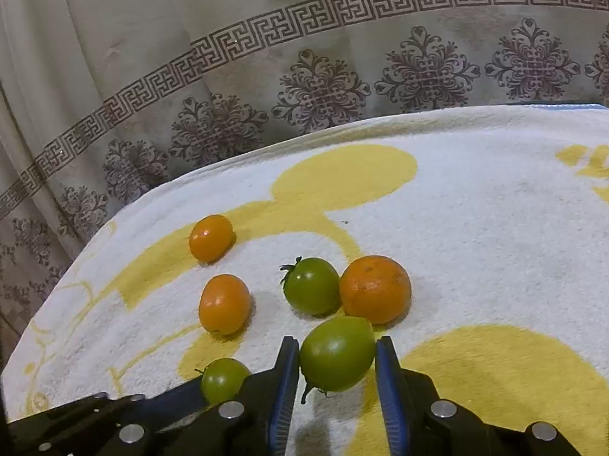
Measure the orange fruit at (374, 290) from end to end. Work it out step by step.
Actual size ~ 3.9 cm
Edge pixels: (339, 290), (410, 290)
Size in the image = 410 - 339 = 71 px
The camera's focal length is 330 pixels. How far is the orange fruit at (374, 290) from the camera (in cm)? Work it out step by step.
Depth = focal length * actual size / size in the image = 330 * 3.9 / 71 = 18.1 cm
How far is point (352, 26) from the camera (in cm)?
34.8
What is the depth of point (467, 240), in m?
0.208
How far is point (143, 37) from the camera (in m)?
0.357
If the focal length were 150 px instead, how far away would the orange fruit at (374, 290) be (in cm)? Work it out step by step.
Depth = focal length * actual size / size in the image = 150 * 3.9 / 71 = 8.2 cm
